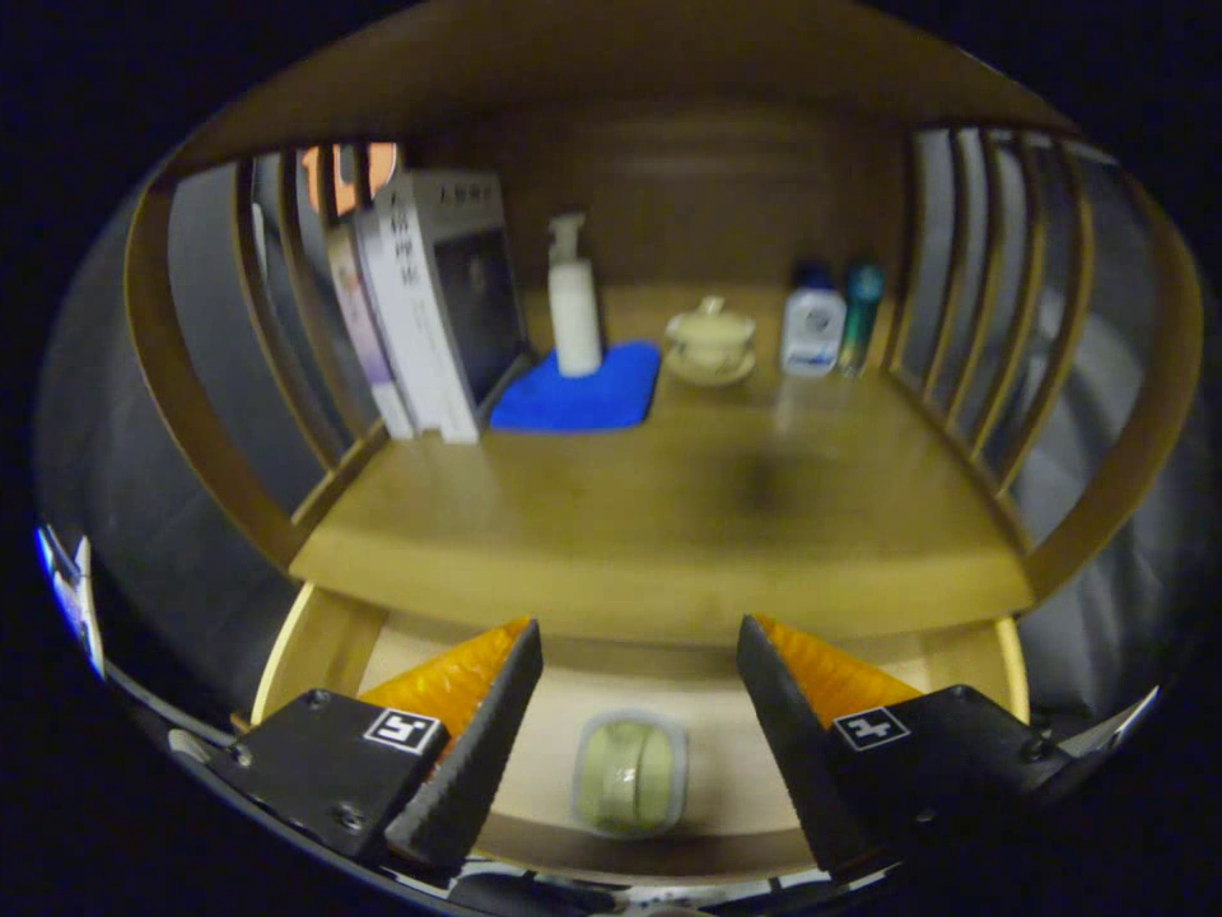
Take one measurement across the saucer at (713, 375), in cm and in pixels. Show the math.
True size ≈ 8.8 cm
Edges: (664, 365), (752, 370)
Size in the image = √((752 - 664)² + (370 - 365)²) = 88 px
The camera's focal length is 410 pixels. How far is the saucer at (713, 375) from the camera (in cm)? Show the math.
Depth = focal length × true size / size in the image = 410 × 8.8 / 88 = 41.0 cm
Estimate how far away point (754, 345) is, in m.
0.433
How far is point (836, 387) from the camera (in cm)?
38.9
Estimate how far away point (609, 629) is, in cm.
19.0
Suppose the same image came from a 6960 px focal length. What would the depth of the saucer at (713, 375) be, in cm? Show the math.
Depth = focal length × true size / size in the image = 6960 × 8.8 / 88 = 696.0 cm
